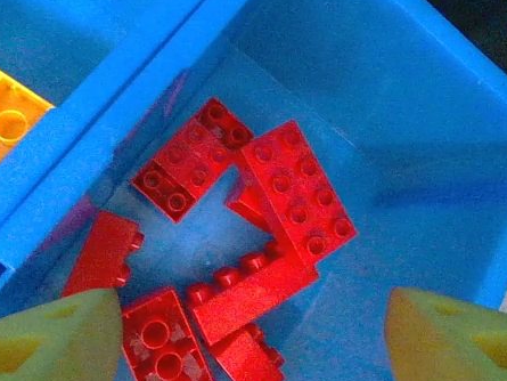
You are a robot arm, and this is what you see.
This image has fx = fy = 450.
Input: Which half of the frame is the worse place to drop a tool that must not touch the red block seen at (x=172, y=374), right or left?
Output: Left.
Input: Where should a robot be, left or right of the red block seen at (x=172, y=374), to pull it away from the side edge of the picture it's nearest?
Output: Right.
